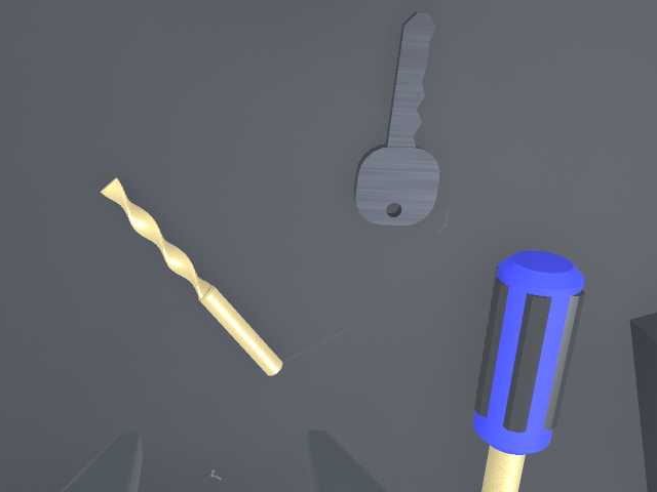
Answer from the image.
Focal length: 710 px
The range from the camera to the drill bit at x=201, y=286 is 18.8 centimeters.
Seen from the gripper's frame, the fingertips reach the key by moving 4.4 centimeters to the right, 5.7 centimeters up and 3.8 centimeters forward.
Right now, the screwdriver at x=526, y=360 is 7.9 centimeters from the gripper tips.
Reaching the point at x=456, y=317 means the fingers travel 6.5 centimeters to the right, 1.1 centimeters up and 4.2 centimeters forward.
The distance separating the point at x=456, y=275 from the fingertips is 7.9 centimeters.
